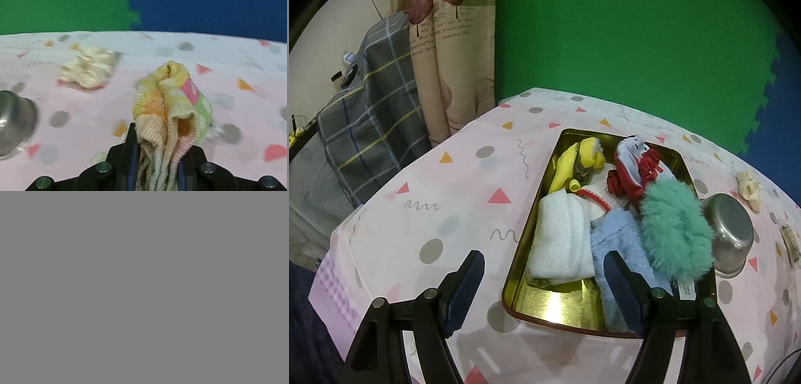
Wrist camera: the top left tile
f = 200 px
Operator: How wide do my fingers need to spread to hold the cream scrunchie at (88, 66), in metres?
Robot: 0.076 metres
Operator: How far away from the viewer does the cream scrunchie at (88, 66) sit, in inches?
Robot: 12.4 inches
